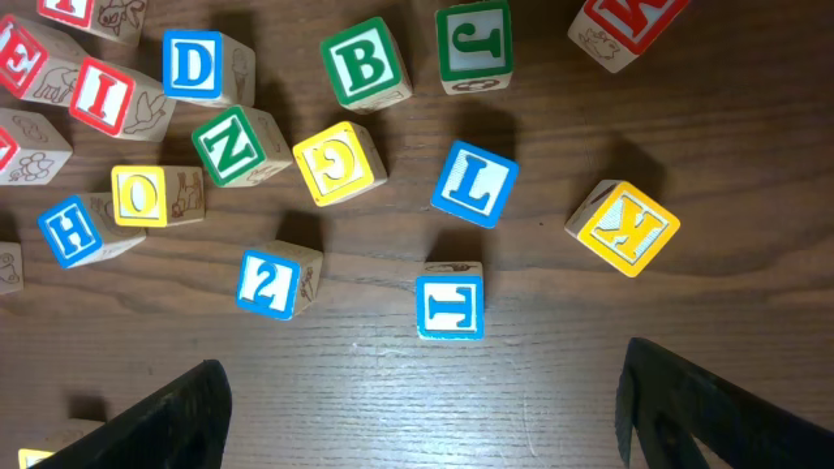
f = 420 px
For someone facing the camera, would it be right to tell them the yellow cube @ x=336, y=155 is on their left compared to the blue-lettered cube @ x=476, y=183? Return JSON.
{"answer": "no"}
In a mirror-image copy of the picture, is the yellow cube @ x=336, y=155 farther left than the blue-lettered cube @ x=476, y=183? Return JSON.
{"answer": "no"}
